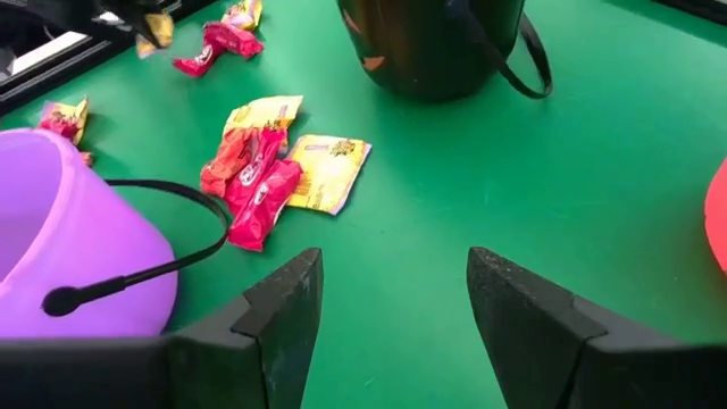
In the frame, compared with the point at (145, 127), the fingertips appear lower.
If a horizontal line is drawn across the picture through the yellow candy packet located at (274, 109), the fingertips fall below it.
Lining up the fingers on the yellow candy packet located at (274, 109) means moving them 102 millimeters left and 11 millimeters up.
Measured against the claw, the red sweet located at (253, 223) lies left.
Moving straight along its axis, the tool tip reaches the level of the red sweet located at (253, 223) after 181 millimeters.
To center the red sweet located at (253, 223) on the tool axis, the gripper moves 100 millimeters left and 67 millimeters down.
